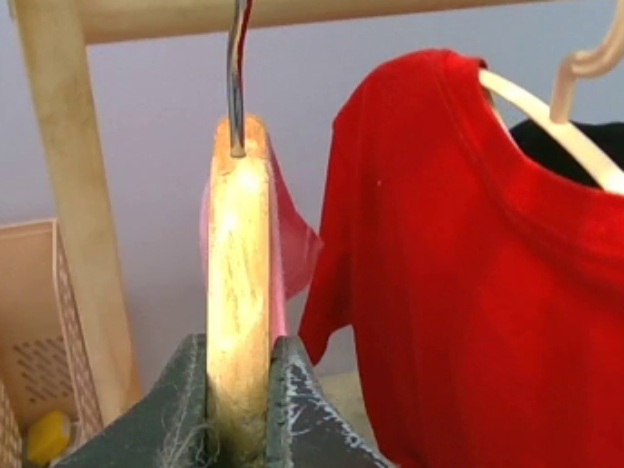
point (309, 389)-to-point (485, 429) depth gap - 27.6 centimeters
greater camera distance (point (149, 93), point (512, 454)) - point (149, 93)
farther target (point (173, 133), point (517, 441)) - point (173, 133)
distance camera to point (46, 456) - 69.4 centimeters
3D distance between point (309, 389) and point (149, 93) - 50.4 centimeters
3D distance between point (173, 133) and point (512, 454) - 38.2 centimeters
spatial distance point (517, 441) to point (46, 456) - 51.5 centimeters
